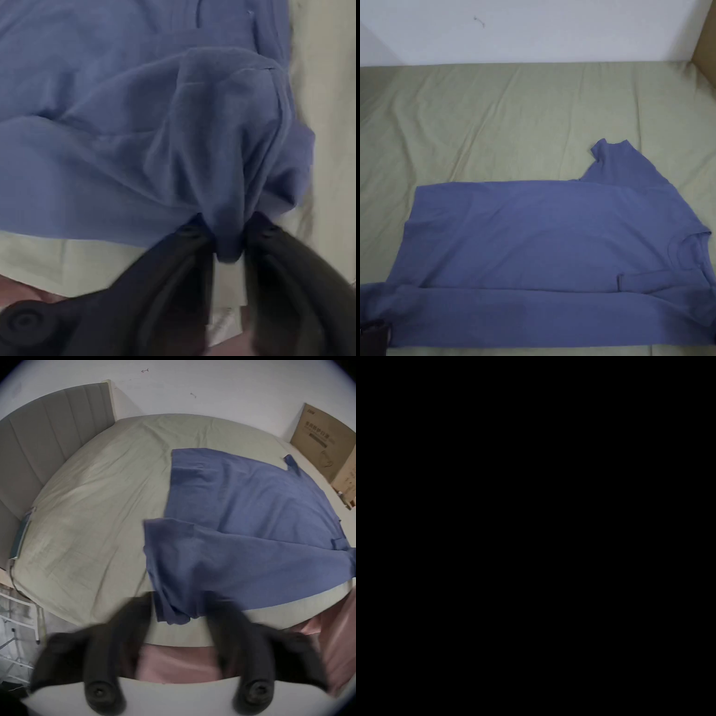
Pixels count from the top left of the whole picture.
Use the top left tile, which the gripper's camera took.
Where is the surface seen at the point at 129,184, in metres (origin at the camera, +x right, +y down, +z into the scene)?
(-0.028, 0.004, 0.155)

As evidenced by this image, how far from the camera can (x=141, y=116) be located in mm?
161

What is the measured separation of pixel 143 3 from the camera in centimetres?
18.8

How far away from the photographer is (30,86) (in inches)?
8.58

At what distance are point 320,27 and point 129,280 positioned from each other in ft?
0.575

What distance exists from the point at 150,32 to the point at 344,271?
201 millimetres

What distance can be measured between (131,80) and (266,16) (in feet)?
0.332

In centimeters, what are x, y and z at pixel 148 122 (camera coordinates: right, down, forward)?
(-1.8, -3.3, 15.9)

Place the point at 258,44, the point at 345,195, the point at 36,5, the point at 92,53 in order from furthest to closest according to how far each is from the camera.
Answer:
the point at 36,5 > the point at 92,53 > the point at 258,44 > the point at 345,195

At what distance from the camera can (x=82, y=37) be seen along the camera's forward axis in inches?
8.16

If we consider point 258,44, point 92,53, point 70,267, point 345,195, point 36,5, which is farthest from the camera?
point 36,5

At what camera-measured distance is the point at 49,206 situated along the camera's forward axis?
7.07 inches

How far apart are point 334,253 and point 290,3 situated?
6.50 inches

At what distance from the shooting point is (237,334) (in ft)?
0.460

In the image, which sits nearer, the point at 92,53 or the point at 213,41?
the point at 213,41

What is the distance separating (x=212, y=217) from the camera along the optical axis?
0.110m

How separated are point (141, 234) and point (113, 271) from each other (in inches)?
1.32

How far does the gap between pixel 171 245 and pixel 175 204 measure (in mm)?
51

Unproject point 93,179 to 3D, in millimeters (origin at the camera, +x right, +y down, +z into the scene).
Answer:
(-53, 3, 167)

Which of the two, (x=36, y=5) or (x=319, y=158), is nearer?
(x=319, y=158)

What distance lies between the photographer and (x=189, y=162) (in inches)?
5.01

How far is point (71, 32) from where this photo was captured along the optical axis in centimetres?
21.6

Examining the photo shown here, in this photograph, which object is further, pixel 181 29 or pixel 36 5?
pixel 36 5
